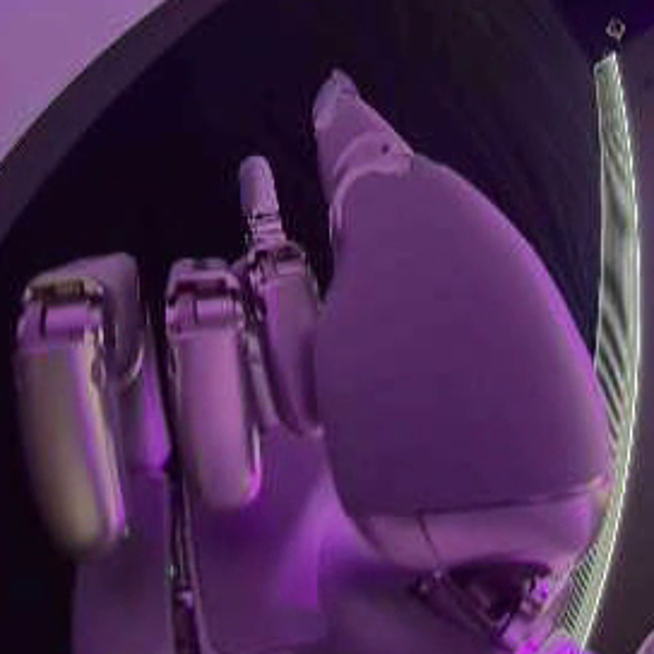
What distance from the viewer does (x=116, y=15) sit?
0.508 feet

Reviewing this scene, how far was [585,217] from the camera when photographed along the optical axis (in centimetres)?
136.8

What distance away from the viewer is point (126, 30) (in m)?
0.174

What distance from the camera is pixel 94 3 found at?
0.426 feet

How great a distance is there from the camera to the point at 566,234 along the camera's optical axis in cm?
123.4

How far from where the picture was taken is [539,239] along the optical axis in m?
1.095

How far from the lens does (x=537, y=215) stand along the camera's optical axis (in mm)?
1089

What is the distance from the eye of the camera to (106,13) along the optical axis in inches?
5.72

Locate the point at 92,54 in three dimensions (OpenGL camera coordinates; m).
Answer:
(-0.175, 0.143, -0.161)

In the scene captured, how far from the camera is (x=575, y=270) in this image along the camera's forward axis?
4.255 ft
